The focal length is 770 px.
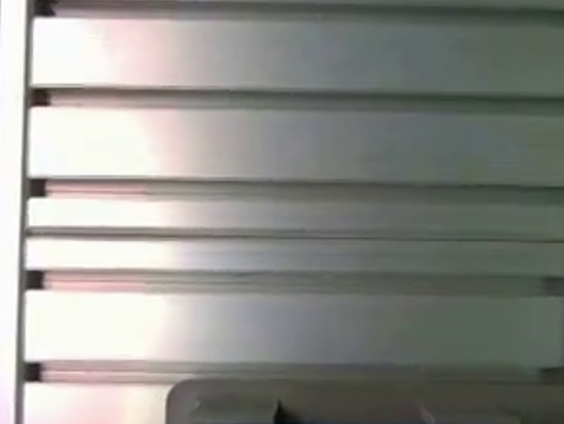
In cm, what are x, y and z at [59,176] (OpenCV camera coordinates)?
(-9.6, -1.5, 34.5)

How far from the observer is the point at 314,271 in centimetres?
33.3

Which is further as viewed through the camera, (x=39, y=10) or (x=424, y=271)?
(x=39, y=10)

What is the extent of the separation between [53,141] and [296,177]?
0.107 metres

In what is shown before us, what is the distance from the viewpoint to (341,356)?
0.327 m

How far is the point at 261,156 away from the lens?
1.118 feet

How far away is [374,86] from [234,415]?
15.4 cm

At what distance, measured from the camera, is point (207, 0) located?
1.152 ft

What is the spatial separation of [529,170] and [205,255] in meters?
0.147

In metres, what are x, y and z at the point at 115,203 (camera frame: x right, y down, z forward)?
(-0.072, -0.003, 0.342)

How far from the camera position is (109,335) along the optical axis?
334 millimetres

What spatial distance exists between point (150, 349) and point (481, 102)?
0.180m

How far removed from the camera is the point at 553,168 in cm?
33.4

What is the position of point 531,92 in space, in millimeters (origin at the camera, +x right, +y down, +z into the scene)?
(111, -53, 339)

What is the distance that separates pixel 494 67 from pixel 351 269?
0.110m

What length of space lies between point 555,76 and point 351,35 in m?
0.092

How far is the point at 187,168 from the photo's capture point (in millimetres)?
342

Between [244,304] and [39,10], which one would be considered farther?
[39,10]

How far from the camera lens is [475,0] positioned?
346 mm

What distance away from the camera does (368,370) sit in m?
0.325
